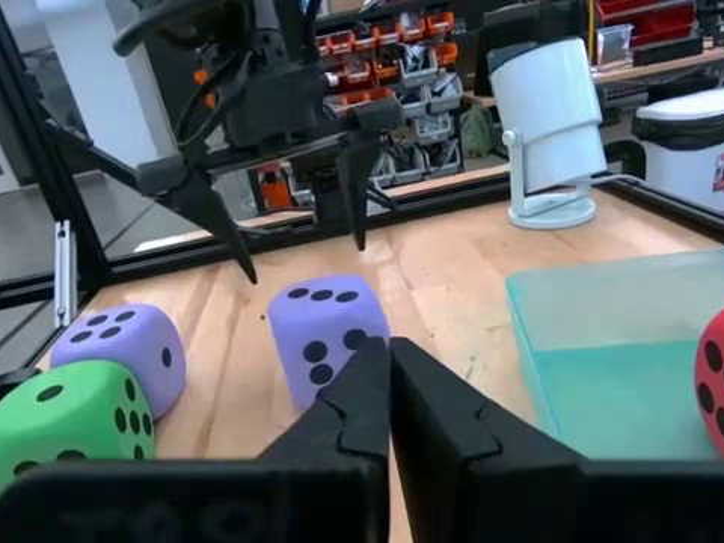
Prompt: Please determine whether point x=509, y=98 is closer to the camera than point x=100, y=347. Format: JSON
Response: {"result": false}

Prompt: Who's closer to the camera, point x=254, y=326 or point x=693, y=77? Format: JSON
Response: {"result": "point x=254, y=326"}

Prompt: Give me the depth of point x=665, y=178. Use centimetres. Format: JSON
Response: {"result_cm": 194.4}

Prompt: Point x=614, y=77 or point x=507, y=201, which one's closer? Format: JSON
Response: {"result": "point x=507, y=201"}

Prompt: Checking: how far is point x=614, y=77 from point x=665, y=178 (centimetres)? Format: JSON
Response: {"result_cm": 50.3}

